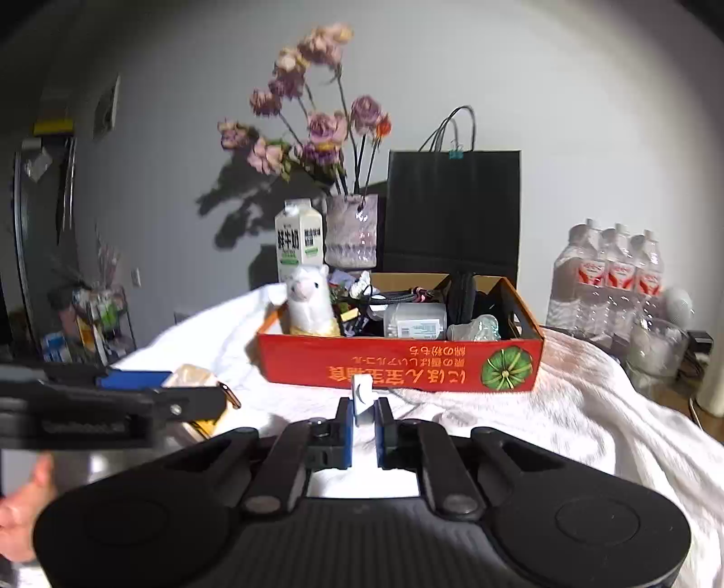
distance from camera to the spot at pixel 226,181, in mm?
902 mm
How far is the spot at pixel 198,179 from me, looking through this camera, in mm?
961 mm
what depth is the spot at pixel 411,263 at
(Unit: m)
0.599 m
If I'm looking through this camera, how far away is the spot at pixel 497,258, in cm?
51.8 cm
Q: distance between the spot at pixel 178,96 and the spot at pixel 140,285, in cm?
88.7 cm
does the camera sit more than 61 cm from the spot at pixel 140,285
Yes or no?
yes
